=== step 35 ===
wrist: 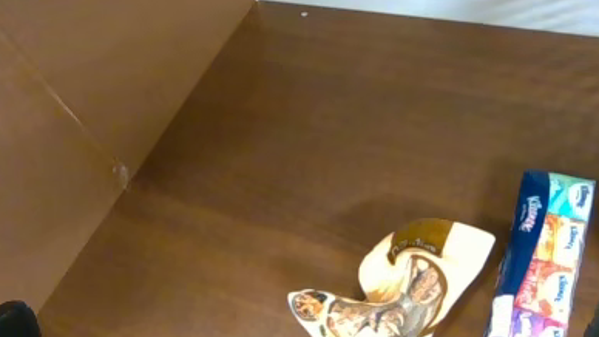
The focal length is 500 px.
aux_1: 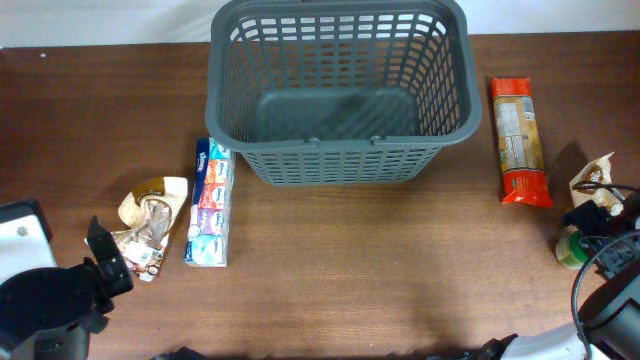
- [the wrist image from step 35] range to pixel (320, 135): 28 inches
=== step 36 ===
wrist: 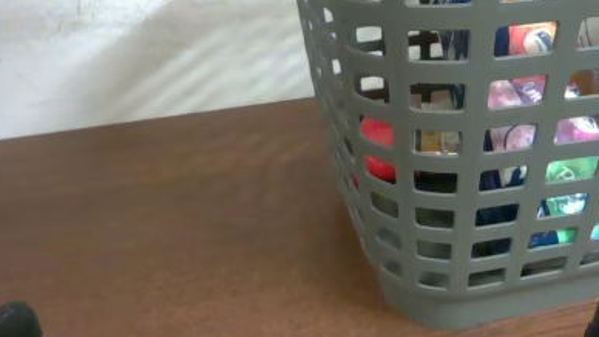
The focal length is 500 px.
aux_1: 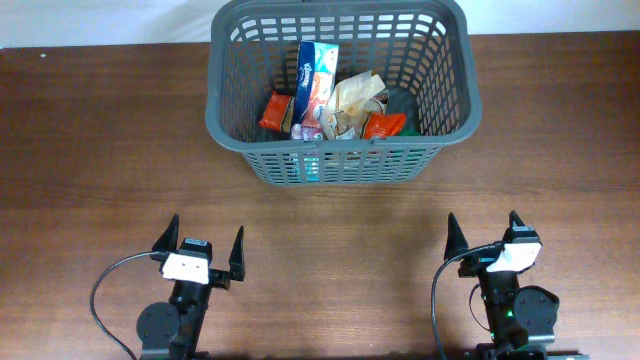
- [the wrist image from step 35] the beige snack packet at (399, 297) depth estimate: 20 inches
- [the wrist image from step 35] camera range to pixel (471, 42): 29 inches
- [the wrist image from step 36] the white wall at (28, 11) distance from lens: 22 inches
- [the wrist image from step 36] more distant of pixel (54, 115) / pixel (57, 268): pixel (54, 115)
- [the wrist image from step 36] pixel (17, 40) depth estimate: 22 inches
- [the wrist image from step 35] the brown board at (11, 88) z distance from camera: 22 inches
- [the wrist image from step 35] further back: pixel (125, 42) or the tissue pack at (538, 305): pixel (125, 42)
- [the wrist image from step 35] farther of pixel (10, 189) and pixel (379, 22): pixel (379, 22)
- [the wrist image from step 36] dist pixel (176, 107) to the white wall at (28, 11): 7 inches
